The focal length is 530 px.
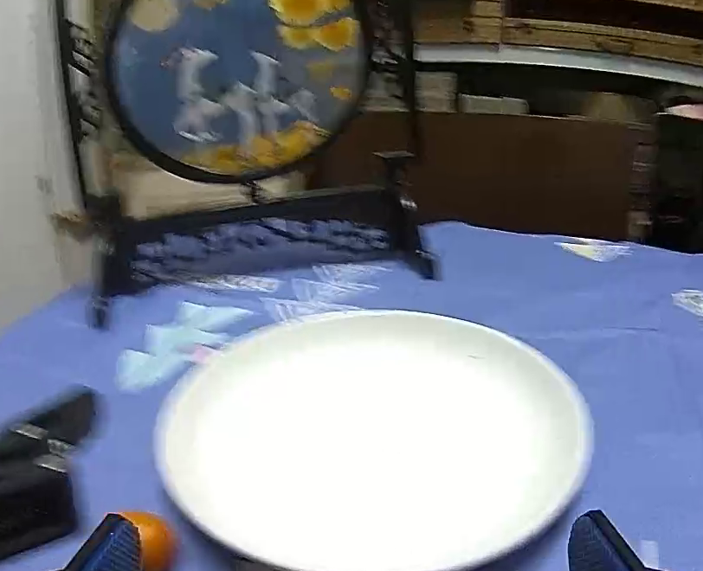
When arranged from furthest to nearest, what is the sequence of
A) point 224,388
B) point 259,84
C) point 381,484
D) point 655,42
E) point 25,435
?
point 655,42 → point 259,84 → point 224,388 → point 381,484 → point 25,435

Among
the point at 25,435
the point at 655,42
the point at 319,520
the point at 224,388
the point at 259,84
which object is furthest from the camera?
the point at 655,42

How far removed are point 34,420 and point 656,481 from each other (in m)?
0.318

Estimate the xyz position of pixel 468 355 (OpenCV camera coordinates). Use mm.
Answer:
(87, 51, 389)

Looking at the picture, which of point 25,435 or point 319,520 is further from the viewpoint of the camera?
point 319,520

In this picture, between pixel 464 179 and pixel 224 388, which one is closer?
pixel 224 388

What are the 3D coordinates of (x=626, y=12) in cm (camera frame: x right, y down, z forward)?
(63.4, -67.4, 102.5)

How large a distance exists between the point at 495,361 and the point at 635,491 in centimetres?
14.1

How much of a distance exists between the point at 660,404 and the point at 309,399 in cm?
25.7

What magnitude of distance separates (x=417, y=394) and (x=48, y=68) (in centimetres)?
151.3

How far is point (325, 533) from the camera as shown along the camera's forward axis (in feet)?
0.818

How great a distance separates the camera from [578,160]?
1.153 meters

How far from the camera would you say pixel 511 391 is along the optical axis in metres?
0.348

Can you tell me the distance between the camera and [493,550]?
0.200m

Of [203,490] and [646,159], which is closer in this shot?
[203,490]

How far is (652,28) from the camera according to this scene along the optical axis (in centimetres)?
102.1

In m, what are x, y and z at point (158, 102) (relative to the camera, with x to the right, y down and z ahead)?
(-0.212, -0.209, 0.543)

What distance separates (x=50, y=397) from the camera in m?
0.397

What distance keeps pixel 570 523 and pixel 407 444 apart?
0.364 feet

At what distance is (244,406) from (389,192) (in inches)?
14.33

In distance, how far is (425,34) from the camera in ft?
3.916

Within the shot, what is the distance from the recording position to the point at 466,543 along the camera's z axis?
23.2cm

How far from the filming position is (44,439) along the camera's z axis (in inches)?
4.98
